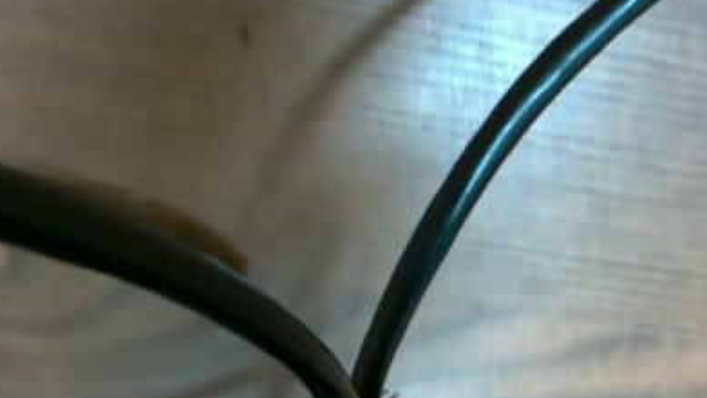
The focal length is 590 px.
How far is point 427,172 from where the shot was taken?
0.158m

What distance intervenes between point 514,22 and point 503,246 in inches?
2.34

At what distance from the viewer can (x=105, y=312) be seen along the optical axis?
0.552ft

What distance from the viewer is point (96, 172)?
158 millimetres

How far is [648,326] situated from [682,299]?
12 mm

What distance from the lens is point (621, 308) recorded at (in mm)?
168

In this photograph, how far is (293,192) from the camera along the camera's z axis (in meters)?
0.160

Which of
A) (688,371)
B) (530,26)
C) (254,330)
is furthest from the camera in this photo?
(688,371)

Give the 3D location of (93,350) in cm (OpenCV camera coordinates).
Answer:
(-7.6, 4.4, 17.1)

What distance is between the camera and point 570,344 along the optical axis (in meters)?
0.171

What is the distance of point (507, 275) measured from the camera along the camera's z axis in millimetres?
165

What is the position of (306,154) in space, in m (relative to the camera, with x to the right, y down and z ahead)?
(-0.012, -0.012, 0.157)

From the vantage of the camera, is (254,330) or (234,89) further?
(234,89)

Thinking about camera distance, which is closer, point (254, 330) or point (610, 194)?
point (254, 330)

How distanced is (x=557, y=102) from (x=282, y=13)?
7.4 centimetres

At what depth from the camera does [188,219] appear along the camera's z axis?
0.161 meters

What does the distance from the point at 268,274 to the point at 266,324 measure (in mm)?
89

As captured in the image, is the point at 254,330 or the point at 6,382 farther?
the point at 6,382

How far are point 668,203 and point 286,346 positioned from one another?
12.7 cm

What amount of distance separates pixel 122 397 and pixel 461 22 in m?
0.144

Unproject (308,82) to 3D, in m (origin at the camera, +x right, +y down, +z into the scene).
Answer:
(-0.011, -0.030, 0.152)

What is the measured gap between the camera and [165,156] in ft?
0.515

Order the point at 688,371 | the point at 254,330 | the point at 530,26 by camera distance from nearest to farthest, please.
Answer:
the point at 254,330 → the point at 530,26 → the point at 688,371
